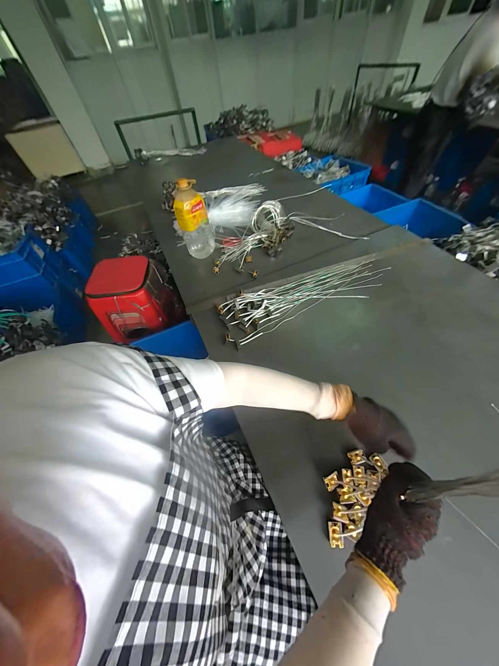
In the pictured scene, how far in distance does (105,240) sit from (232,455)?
8.548ft

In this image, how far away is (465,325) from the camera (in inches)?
27.79

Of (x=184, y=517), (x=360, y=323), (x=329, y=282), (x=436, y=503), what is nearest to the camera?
(x=184, y=517)

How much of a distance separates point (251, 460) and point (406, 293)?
0.758 meters

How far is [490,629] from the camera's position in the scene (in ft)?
1.255

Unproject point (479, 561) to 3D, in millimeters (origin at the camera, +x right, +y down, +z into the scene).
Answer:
(422, 418, 406)

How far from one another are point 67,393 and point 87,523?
0.326 ft

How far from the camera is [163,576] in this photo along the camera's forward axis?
0.185 m

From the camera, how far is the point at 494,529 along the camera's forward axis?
16.45 inches

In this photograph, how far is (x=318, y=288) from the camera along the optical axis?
81.9cm

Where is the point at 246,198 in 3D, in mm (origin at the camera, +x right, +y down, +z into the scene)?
(-18, -725, 1196)

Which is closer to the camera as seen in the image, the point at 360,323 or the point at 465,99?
the point at 360,323

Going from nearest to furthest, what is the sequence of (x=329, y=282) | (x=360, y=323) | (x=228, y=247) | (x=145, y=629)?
(x=145, y=629) < (x=360, y=323) < (x=329, y=282) < (x=228, y=247)

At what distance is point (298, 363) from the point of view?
2.301ft

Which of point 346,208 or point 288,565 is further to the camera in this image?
point 346,208

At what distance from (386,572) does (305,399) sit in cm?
22.8

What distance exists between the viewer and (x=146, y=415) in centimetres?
23.6

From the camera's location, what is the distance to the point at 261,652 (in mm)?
376

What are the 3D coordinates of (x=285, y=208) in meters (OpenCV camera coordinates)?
(0.192, -0.652, 1.165)

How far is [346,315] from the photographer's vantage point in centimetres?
74.3

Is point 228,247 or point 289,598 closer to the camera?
point 289,598

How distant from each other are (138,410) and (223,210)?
115.5 centimetres

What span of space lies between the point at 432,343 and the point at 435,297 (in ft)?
0.632
